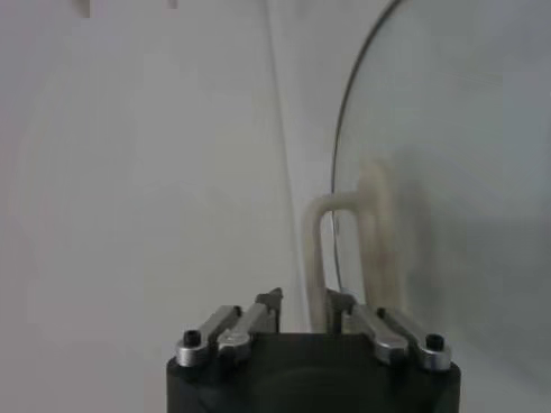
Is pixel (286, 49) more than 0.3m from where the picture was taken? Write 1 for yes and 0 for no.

1

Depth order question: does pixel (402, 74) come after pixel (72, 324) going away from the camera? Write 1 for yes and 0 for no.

0

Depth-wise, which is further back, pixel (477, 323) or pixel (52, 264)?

pixel (52, 264)

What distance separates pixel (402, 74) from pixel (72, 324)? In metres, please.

0.498m

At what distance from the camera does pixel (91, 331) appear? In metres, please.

0.495m

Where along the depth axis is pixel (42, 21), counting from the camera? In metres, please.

0.504m

